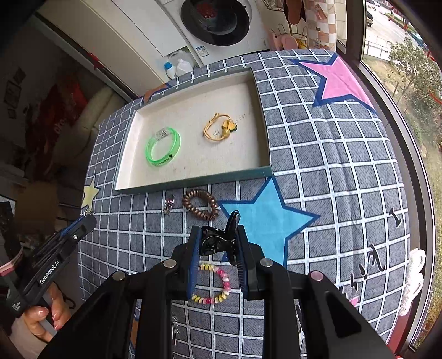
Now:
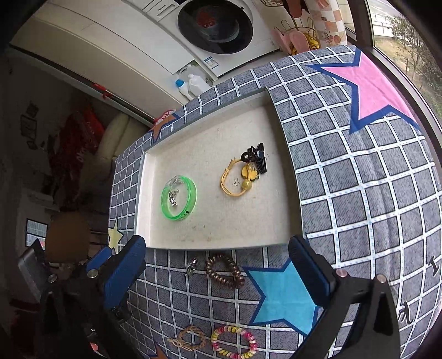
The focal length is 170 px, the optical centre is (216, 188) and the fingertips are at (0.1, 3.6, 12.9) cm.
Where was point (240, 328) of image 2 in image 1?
[212, 265]
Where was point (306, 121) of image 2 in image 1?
[279, 96]
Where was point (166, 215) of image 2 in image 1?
[149, 160]
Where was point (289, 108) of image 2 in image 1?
[267, 86]
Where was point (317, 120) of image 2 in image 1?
[288, 96]
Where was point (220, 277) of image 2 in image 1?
[196, 210]
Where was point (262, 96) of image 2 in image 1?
[246, 74]
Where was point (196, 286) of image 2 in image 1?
[171, 226]
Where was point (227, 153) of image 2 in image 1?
[212, 112]
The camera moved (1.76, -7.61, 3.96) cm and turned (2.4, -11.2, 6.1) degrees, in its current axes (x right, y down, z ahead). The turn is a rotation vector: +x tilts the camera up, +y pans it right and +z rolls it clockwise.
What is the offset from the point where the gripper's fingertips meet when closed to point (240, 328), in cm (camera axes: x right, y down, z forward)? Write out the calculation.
Same point in image 1: (212, 265)
Lens distortion: too large to triangulate
Estimated depth ≈ 16.9 cm
Right of the camera ≈ 3.2 cm
Down from the camera ≈ 18.7 cm
Offset = (right, down, depth) − fingertips = (3.2, 18.7, 16.9) − (0.1, 3.6, 12.9) = (3.1, 15.1, 4.0) cm
Would closing now pinch that exact spot? no
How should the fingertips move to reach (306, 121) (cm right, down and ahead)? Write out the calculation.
Same point in image 1: (279, 96)
Lens distortion: too large to triangulate
Estimated depth ≈ 19.8 cm
Right of the camera ≈ 12.5 cm
Down from the camera ≈ -9.3 cm
Offset = (right, down, depth) − fingertips = (12.5, -9.3, 19.8) − (0.1, 3.6, 12.9) = (12.4, -12.9, 6.9) cm
Would closing now pinch that exact spot? no
